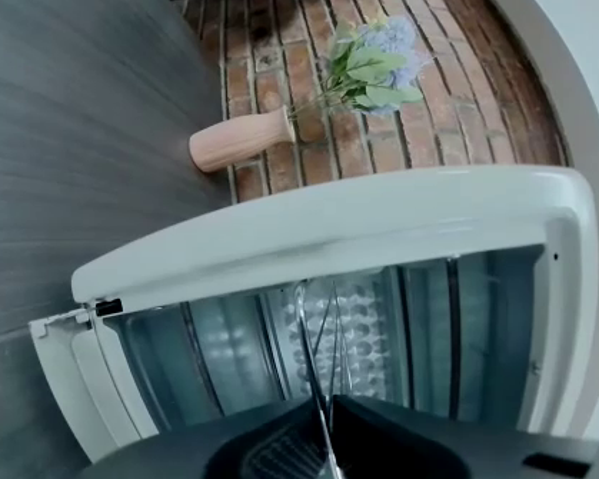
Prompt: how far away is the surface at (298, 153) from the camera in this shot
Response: 14.5 in

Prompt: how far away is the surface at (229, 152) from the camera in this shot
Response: 10.8 in

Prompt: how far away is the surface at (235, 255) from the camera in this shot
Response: 2.8 in

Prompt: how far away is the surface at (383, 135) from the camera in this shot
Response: 13.7 in

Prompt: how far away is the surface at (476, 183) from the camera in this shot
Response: 2.2 in

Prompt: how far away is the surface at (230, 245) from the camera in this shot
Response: 2.8 in

